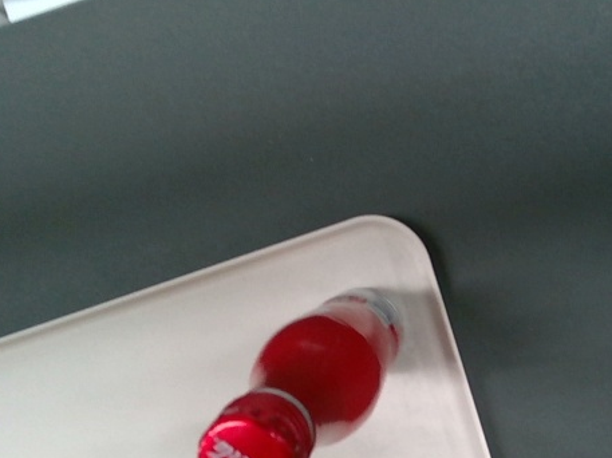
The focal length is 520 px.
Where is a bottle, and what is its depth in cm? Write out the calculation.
Pixel: (318, 375)
Edge pixels: (260, 355), (342, 437)
Size in the image = √((342 − 260)² + (437 − 355)²) = 116 px
True size ≈ 4.3 cm
Distance from the camera = focal length × true size / size in the image = 520 × 4.3 / 116 = 19.3 cm
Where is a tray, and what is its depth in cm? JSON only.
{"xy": [67, 415], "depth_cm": 33.9}
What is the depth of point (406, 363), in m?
0.309
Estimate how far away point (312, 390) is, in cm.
17.8
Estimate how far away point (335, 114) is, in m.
0.295
